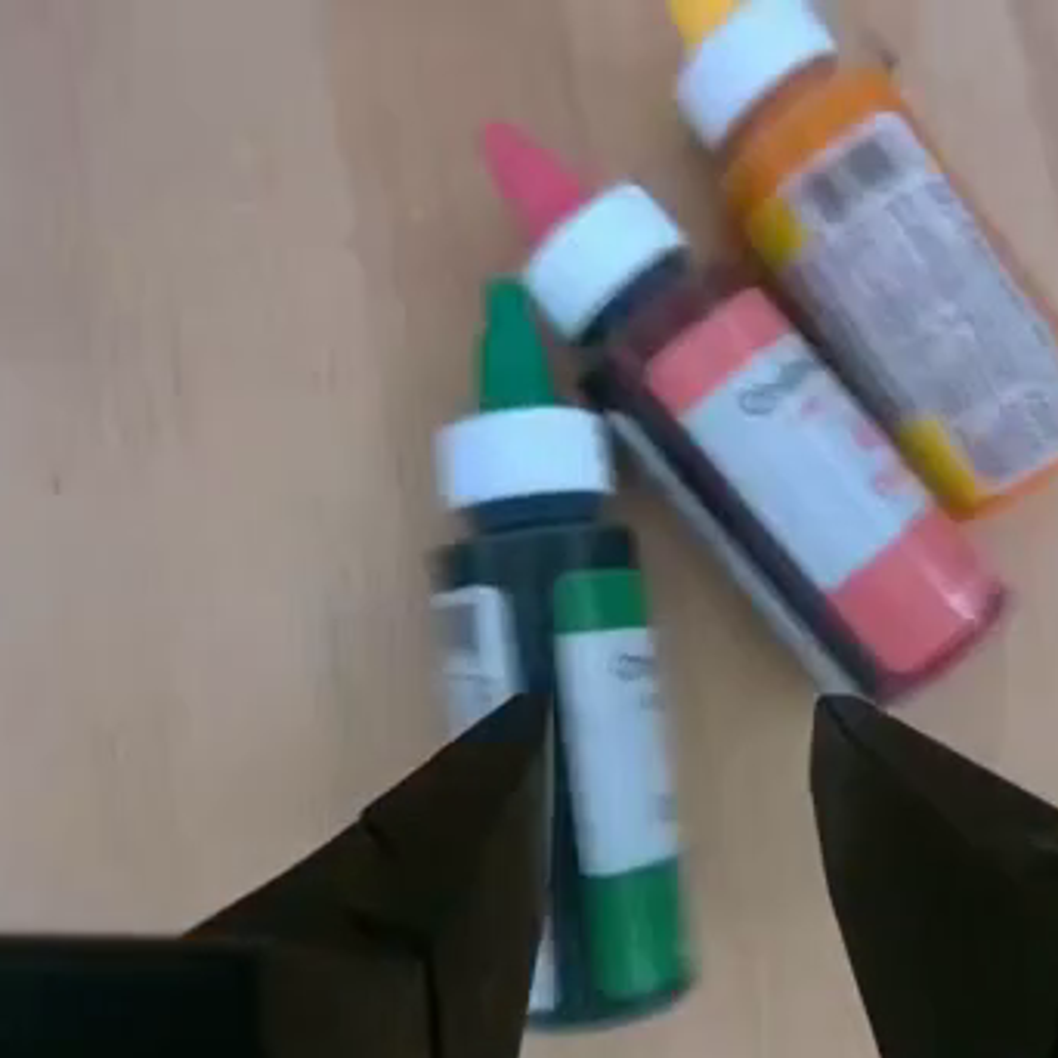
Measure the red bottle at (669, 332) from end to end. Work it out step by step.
Physical size ≈ 12.5 cm
Opposite edges: (500, 123), (939, 667)
Size in the image = √((939 − 500)² + (667 − 123)²) = 699 px
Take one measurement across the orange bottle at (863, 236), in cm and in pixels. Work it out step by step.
Physical size ≈ 3.1 cm
Opposite edges: (786, 289), (944, 181)
Size in the image = √((944 − 786)² + (289 − 181)²) = 191 px
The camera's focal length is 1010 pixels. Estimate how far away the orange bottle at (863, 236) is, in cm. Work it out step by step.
Depth = focal length × physical size ÷ size in the image = 1010 × 3.1 ÷ 191 = 16.4 cm
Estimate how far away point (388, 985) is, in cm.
5.0
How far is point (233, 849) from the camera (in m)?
0.177
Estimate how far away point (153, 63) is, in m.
0.190
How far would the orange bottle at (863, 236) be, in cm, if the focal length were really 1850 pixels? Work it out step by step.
Depth = focal length × physical size ÷ size in the image = 1850 × 3.1 ÷ 191 = 30.0 cm
